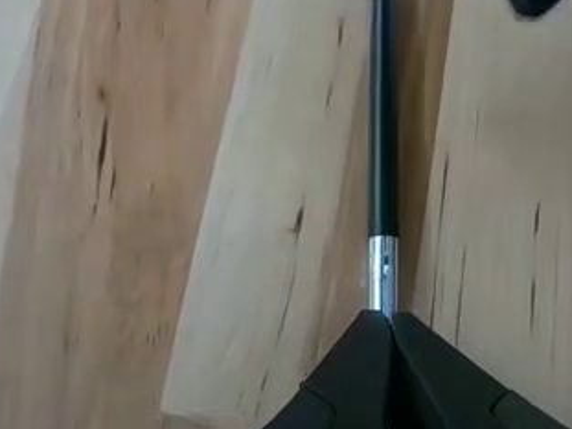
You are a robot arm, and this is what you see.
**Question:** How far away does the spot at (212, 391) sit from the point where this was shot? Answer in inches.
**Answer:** 4.3in

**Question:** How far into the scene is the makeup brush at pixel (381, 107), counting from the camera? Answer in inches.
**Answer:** 4.8in

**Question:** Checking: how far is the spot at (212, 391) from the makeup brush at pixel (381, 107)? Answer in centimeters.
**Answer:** 6.5cm

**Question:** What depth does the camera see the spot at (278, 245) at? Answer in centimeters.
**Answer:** 11.6cm

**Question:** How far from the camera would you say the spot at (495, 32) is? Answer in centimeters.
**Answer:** 12.9cm

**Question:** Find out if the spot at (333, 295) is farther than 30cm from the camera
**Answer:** Nope

